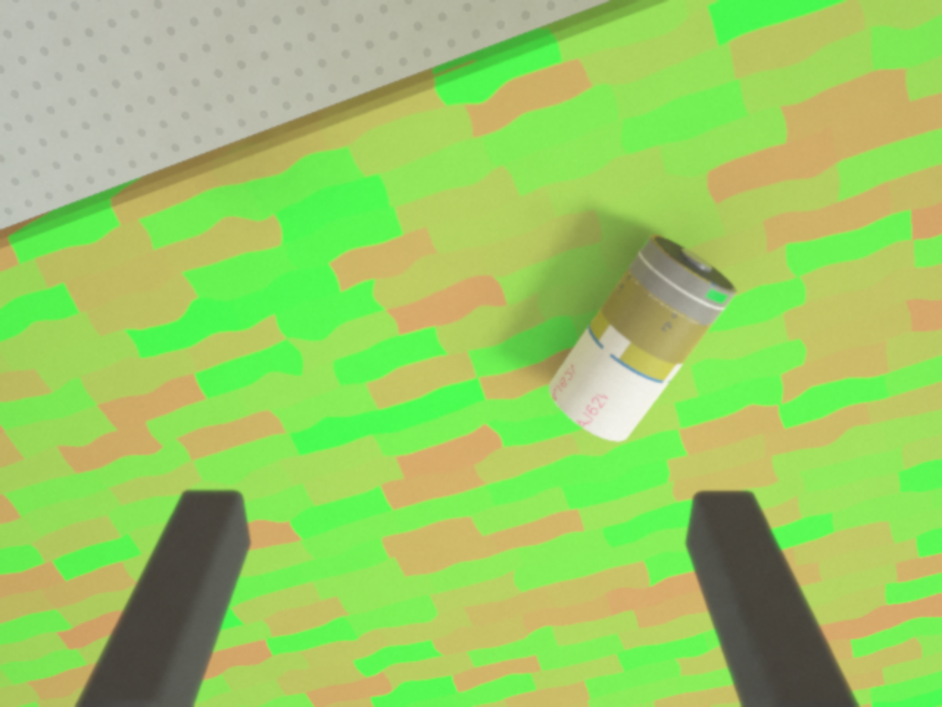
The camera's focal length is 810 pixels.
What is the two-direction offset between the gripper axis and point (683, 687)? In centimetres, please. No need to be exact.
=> 8 cm right and 16 cm down
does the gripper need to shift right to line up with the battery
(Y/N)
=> Y
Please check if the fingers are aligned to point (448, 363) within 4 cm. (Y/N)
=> Y
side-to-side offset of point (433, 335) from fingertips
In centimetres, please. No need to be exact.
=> 1 cm left
